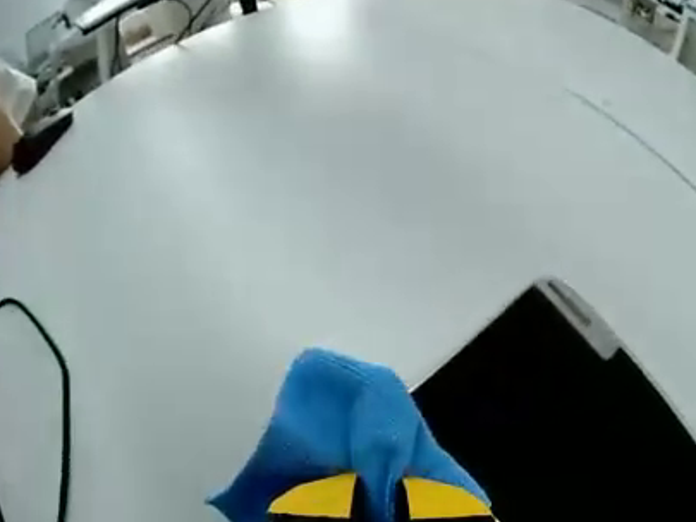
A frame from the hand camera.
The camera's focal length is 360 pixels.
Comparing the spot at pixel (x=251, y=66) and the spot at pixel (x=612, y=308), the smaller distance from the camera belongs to the spot at pixel (x=612, y=308).
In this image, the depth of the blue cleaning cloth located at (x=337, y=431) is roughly 11 cm.
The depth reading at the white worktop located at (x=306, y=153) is 23 cm.
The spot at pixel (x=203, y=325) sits 17 cm from the camera.
